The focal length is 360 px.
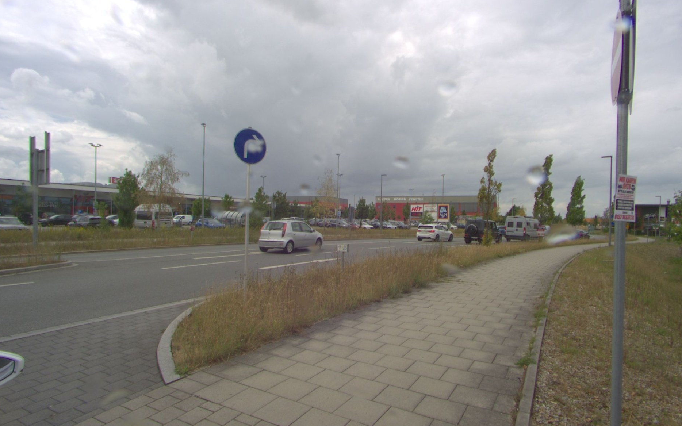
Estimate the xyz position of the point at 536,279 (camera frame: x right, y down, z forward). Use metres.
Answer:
(5.38, 1.75, 9.83)

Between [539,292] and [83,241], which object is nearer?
[539,292]

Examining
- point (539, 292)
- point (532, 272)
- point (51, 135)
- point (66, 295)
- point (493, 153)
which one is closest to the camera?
point (66, 295)

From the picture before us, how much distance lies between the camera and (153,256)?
13.8m

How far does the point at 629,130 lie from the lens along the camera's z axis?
7.88 feet

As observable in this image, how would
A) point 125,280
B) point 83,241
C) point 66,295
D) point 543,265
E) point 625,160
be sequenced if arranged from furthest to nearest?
point 83,241 → point 543,265 → point 125,280 → point 66,295 → point 625,160

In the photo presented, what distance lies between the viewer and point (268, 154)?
651cm

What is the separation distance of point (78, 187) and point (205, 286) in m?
67.6

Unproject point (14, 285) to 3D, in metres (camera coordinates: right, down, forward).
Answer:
(-6.95, 1.48, 7.60)

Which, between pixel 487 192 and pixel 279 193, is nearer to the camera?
pixel 487 192

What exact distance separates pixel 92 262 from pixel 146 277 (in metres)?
3.57

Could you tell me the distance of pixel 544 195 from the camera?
29.9 meters

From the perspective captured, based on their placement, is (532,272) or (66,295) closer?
(66,295)

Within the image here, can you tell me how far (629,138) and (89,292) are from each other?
8866mm

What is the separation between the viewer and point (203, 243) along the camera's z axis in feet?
66.7

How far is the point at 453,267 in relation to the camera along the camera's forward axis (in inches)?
458

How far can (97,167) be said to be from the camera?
4766 centimetres

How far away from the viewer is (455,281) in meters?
9.30

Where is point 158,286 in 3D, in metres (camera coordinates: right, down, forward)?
(-4.17, 1.62, 8.15)

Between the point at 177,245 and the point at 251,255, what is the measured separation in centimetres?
626

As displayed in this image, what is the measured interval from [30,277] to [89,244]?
8212 millimetres

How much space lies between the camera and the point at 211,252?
1588 centimetres

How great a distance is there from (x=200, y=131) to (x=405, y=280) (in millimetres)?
5088
